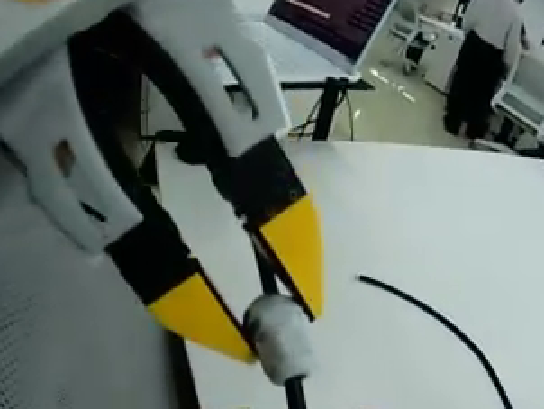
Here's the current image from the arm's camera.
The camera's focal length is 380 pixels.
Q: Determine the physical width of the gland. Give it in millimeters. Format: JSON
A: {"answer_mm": 20}
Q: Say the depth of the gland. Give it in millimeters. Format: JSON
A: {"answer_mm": 124}
